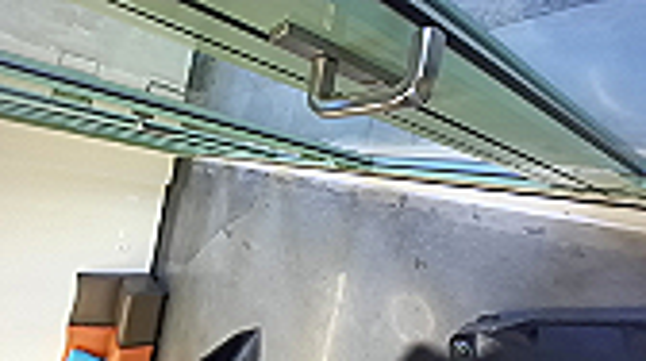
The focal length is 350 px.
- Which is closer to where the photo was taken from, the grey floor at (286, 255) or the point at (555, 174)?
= point at (555, 174)
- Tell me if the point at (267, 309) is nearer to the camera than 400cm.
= Yes.
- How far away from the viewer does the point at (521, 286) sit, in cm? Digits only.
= 110.7
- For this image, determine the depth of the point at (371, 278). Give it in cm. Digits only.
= 161.6
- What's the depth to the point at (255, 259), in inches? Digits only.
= 98.8
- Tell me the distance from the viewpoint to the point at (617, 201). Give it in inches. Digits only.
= 37.4
